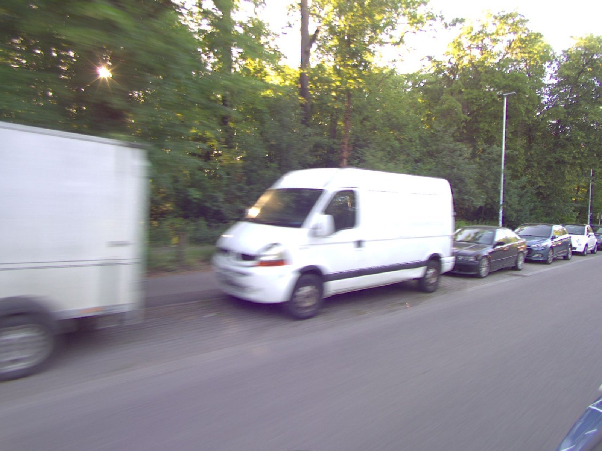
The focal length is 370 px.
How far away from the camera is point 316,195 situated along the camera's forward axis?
20.1ft

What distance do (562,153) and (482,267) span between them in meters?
26.2

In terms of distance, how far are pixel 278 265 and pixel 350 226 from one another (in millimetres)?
1496

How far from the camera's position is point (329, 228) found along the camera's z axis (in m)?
6.10

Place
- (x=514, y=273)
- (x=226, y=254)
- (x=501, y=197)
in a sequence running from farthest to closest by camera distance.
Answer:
(x=501, y=197) → (x=514, y=273) → (x=226, y=254)

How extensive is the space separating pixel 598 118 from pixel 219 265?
38782mm

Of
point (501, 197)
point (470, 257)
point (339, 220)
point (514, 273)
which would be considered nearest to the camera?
point (339, 220)

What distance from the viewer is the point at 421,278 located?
7893 millimetres

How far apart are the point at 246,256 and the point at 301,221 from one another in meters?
1.00

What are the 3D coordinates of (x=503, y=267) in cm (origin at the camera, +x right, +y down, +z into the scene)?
(590, 117, 1091)

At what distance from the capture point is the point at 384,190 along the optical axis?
695 cm

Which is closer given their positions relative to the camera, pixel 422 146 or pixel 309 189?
pixel 309 189

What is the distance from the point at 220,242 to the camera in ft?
21.2

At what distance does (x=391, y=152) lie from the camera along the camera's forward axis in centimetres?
2368

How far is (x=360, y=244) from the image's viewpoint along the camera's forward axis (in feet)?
21.3

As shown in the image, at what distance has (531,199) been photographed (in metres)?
28.6

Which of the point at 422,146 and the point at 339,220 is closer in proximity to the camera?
the point at 339,220

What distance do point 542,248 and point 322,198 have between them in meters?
11.6

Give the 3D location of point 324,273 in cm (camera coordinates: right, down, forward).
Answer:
(37, 73, 598)

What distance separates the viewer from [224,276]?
6.12m

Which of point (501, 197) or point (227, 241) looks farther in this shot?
point (501, 197)

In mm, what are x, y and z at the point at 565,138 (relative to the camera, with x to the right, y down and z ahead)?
(20687, -6543, 29235)

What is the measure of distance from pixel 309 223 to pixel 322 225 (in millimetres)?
1105
